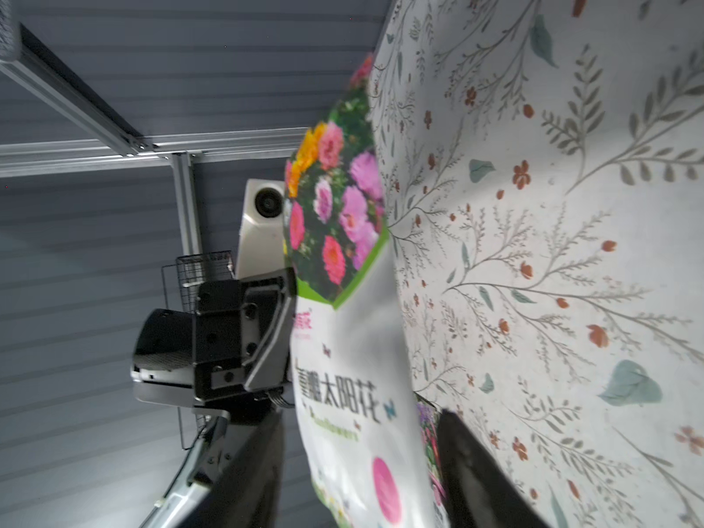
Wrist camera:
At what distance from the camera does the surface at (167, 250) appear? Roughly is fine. ~64 cm
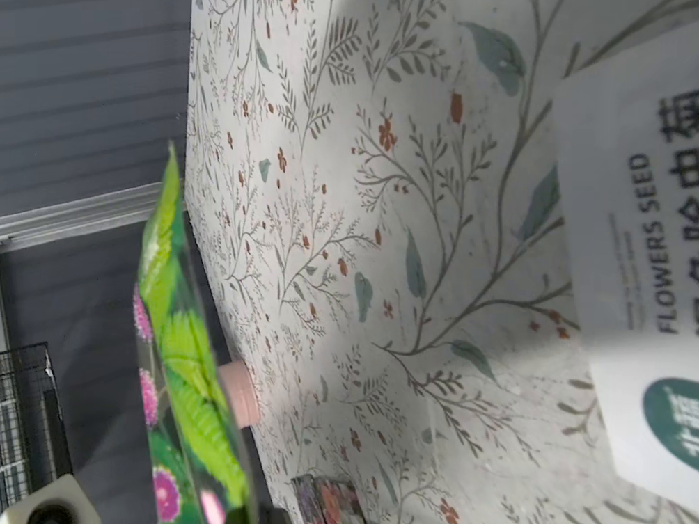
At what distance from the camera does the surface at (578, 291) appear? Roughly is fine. ~16 cm
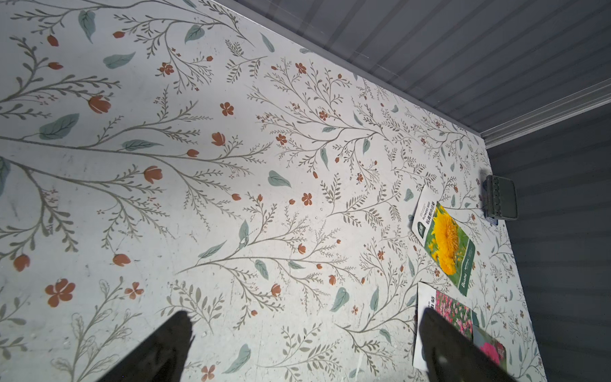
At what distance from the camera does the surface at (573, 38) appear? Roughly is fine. ~42 cm
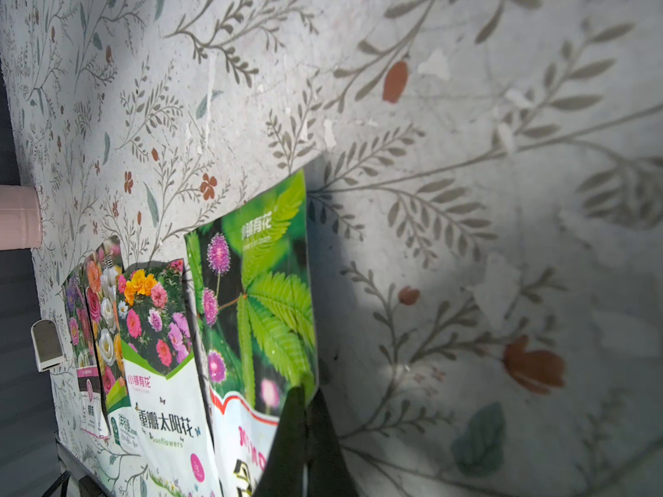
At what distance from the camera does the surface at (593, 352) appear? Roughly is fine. ~7 cm
